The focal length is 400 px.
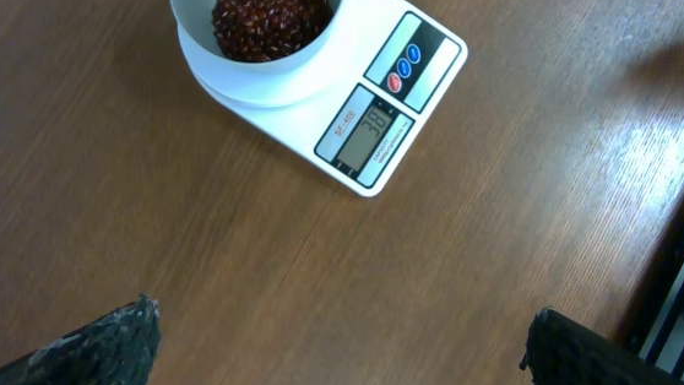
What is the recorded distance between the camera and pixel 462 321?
318 mm

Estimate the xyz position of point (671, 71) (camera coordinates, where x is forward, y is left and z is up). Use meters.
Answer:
(0.328, -0.280, 0.103)

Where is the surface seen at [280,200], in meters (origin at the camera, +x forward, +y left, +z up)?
(0.336, 0.052, -0.007)

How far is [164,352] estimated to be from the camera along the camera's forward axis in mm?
328

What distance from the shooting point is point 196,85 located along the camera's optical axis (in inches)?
13.81

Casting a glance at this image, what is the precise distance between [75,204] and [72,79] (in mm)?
113

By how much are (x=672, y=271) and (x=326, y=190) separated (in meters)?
0.278

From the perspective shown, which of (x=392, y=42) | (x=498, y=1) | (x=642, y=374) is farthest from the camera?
(x=498, y=1)

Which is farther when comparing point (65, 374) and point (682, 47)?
point (682, 47)

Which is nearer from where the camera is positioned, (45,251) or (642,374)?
(642,374)

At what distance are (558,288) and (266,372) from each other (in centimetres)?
24.5

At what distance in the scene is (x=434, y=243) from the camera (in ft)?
1.066

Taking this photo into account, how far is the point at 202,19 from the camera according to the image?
0.293 meters

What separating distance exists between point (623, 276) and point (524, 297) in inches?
3.24

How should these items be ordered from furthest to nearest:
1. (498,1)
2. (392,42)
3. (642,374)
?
(498,1), (392,42), (642,374)

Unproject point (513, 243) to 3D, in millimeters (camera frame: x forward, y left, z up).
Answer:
(322, -140, -42)

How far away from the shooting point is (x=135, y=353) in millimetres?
87

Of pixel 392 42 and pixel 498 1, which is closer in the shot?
pixel 392 42

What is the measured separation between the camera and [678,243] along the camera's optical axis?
0.310m

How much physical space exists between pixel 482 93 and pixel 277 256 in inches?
8.68

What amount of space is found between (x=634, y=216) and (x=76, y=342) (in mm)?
379

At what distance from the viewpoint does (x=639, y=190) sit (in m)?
0.320

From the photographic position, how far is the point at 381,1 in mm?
324
